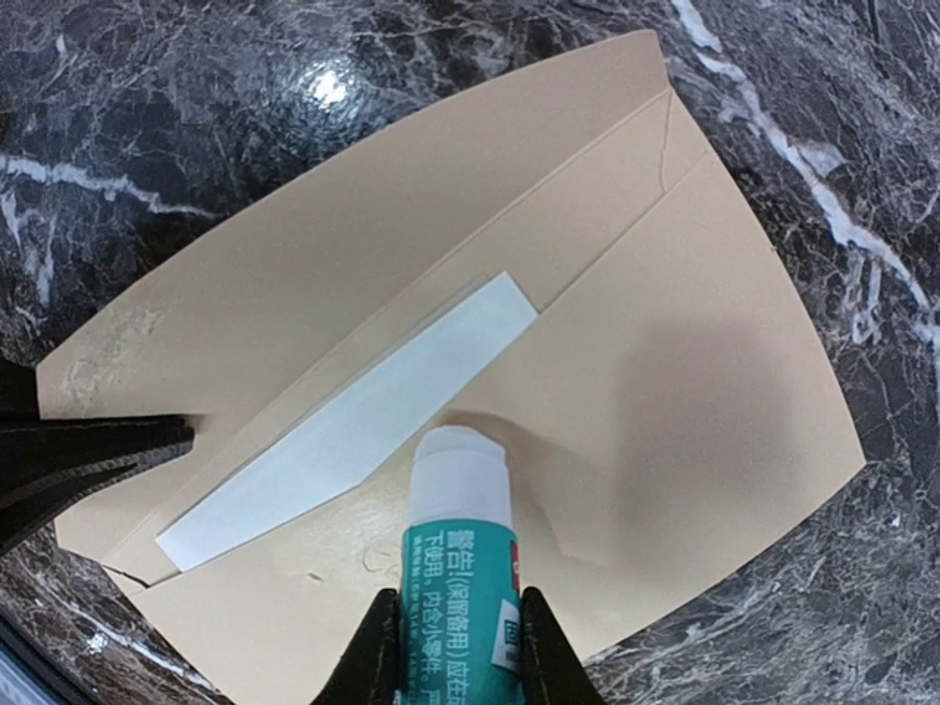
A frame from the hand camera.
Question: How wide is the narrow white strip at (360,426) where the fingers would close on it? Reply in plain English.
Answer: Measured across, the narrow white strip at (360,426) comes to 1.9 cm.

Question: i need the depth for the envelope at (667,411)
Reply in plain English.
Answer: The photo places the envelope at (667,411) at a depth of 10.7 cm.

